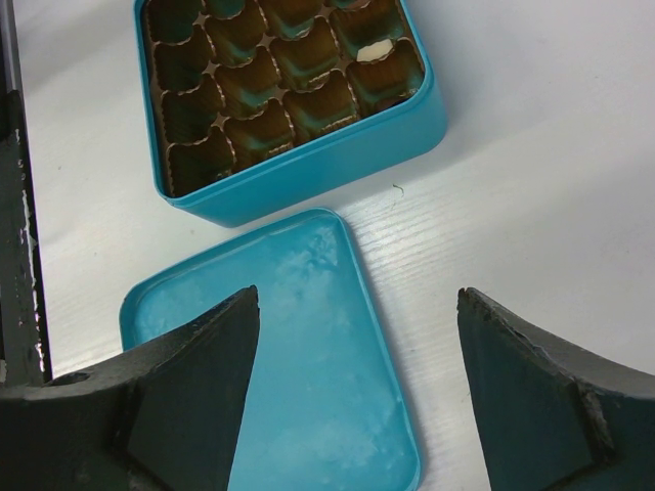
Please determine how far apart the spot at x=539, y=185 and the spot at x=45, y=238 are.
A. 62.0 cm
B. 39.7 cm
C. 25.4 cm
B

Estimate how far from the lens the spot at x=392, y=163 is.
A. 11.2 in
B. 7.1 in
A

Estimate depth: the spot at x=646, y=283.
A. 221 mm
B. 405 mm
A

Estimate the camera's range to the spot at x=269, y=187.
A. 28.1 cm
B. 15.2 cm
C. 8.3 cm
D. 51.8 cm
A

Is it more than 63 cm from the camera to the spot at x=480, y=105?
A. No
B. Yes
A

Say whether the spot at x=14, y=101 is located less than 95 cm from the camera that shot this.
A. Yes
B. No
A

